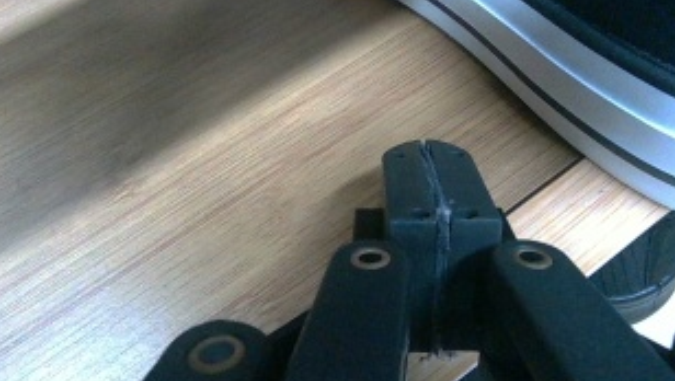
Operator: So how far away from us is the shelf board at (189, 125) in this picture?
Robot: 13.7 centimetres
Operator: Guess how far the spot at pixel (154, 79) is from the lens.
Robot: 14.7 centimetres
Operator: Estimate the camera's range to the spot at pixel (64, 101).
Robot: 15.0 centimetres
Operator: How much distance separates the camera from the spot at pixel (202, 331)?
Robot: 6.3 centimetres
Operator: Given 30 centimetres, is the spot at pixel (492, 73) nearer the camera than that?
Robot: yes
Operator: Please determine how far apart the spot at pixel (202, 331) and the shelf board at (189, 125) are.
Robot: 8.6 centimetres
Operator: Need to know if the spot at pixel (154, 167) is further from the camera than the spot at pixel (608, 235).
Robot: yes
Operator: Say whether the spot at pixel (23, 351) is located less than 8.6 centimetres from the camera that shot this.
Robot: no
